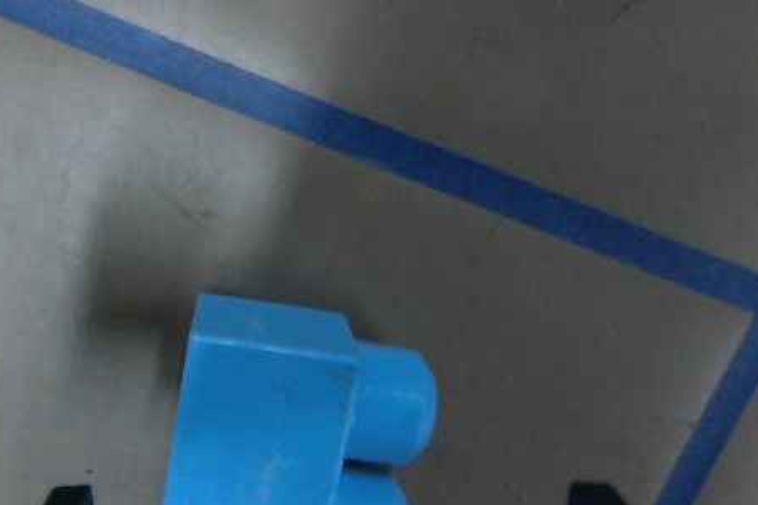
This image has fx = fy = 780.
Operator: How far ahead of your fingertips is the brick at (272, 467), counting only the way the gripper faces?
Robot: 0.009 m
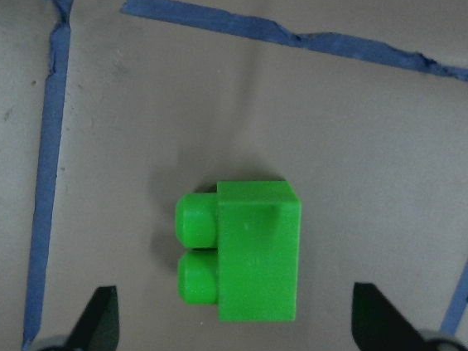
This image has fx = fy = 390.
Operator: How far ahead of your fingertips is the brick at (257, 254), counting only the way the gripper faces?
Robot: 0.019 m
